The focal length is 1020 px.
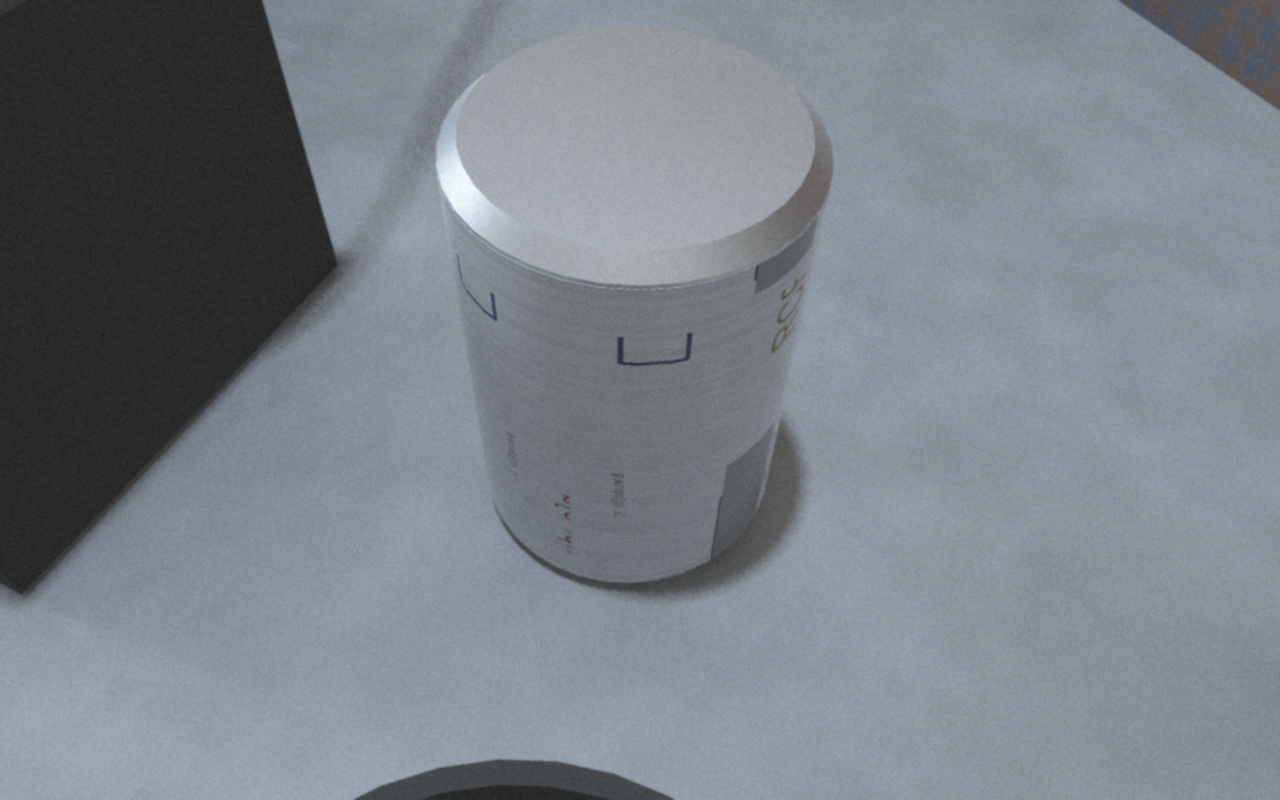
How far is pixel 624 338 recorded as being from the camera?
17.9 centimetres

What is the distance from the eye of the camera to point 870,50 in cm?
40.0

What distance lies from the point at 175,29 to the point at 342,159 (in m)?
0.125

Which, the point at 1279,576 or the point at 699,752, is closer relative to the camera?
the point at 699,752

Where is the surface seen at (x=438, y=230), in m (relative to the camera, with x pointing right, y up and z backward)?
(-0.065, 0.055, -0.330)

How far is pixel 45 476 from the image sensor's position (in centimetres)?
23.8

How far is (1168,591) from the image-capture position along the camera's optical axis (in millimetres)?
255

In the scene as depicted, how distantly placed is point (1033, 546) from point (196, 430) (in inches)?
8.83

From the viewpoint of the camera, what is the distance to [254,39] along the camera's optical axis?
249 millimetres

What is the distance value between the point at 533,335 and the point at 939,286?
0.583 feet

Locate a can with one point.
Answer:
(631, 288)

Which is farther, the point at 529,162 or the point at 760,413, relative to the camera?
the point at 760,413

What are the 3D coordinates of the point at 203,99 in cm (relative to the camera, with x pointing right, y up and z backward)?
(-10.3, 7.1, -24.1)

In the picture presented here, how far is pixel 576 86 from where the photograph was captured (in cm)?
19.5

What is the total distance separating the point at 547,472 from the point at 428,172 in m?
0.168

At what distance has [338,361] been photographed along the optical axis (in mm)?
295

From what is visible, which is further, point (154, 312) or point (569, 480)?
point (154, 312)

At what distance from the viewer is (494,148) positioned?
183 mm
